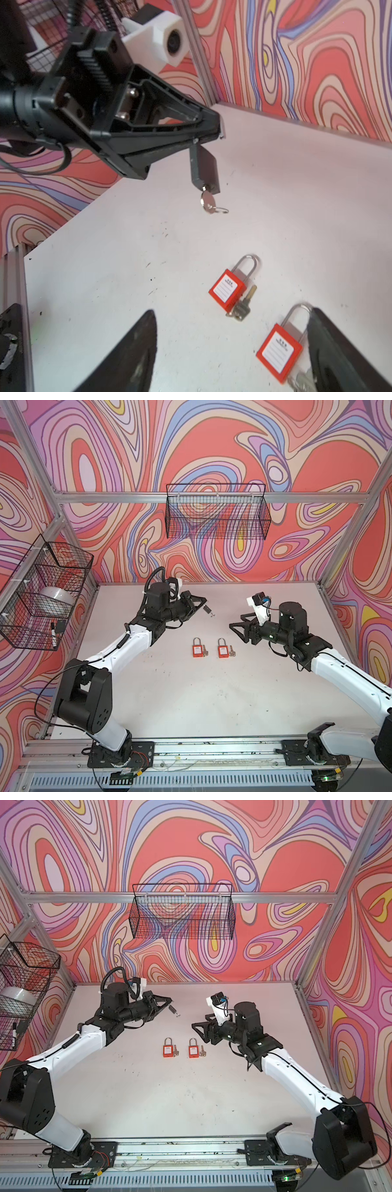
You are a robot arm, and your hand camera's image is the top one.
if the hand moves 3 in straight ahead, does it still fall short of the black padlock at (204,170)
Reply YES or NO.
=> YES
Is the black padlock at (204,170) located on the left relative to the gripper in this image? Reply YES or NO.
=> YES
